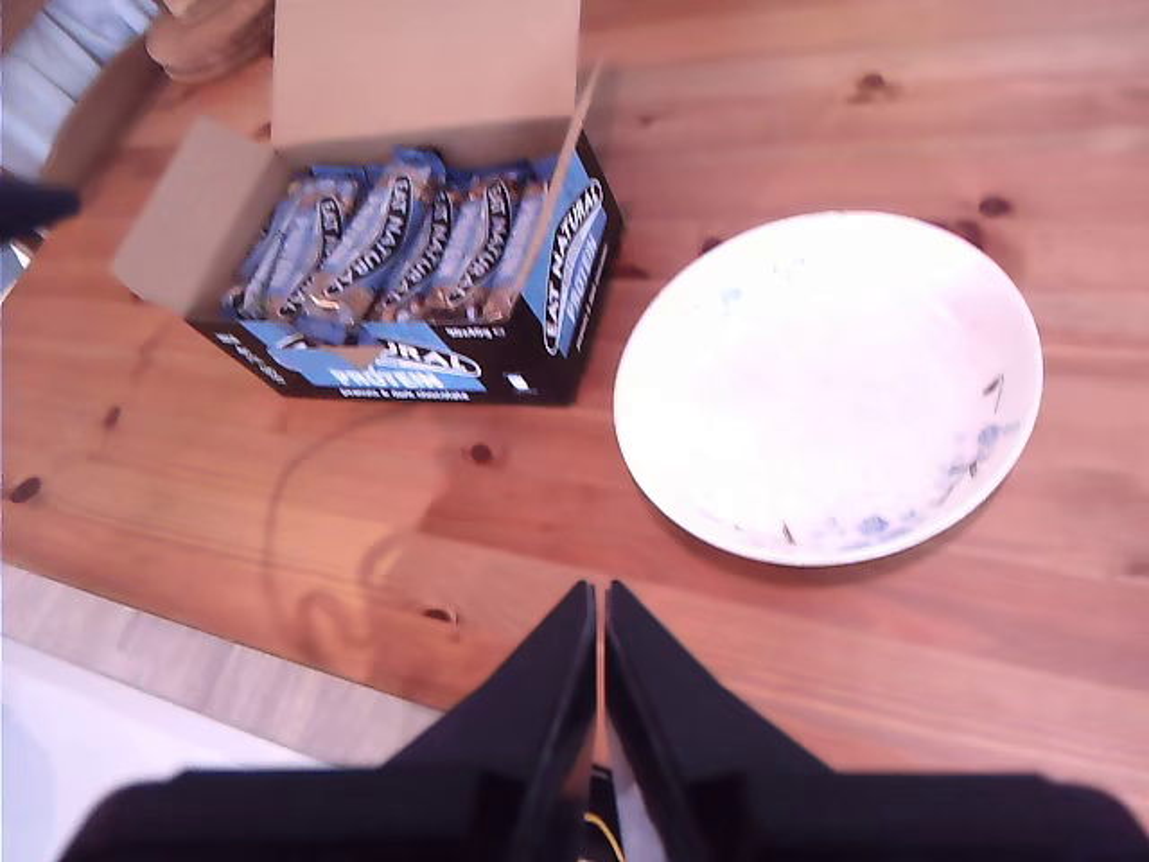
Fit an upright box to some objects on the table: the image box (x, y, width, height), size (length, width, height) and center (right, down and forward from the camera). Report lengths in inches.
- white plate: [614, 212, 429, 354], [7.4, 7.2, 1.4], [4.7, -0.8, 15.7] in

